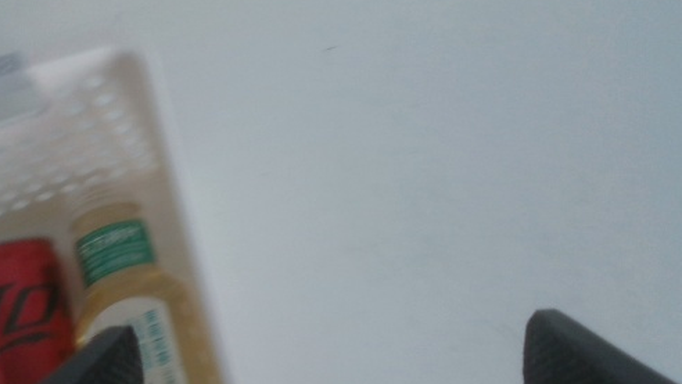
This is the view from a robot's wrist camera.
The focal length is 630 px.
How far does the point at 39,14 lie from the point of view of this shot? I need it in centimetres.
46.5 cm
Can you tell how far the point at 409,114 is from the camera? I need it in centimetres.
45.2 cm
If I'm looking through this camera, how far away is the red can at 9,320? I need it in centimetres.
32.0 cm
Depth of the point at 99,24 from the viewer? I need it in centimetres.
46.7 cm
How much farther than the point at 132,54 is the point at 643,290 from the camera? I need it in centimetres.
11.1 cm
Tell me the distance from the viewpoint to the point at 92,311. I need it in centimetres.
31.0 cm
Can you tell how far the point at 147,175 is from the camera? I need it in centimetres.
41.0 cm
